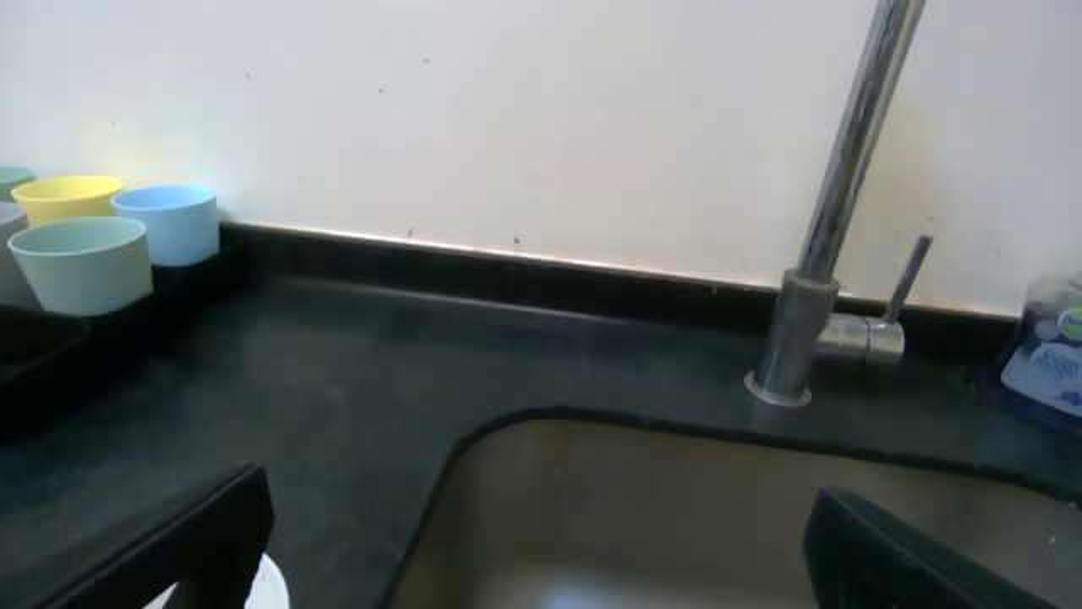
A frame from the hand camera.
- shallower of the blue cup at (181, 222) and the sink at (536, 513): the sink
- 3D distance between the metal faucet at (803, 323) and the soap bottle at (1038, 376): 19.5 centimeters
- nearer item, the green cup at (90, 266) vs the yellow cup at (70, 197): the green cup
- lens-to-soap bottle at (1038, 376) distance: 40.9 centimeters
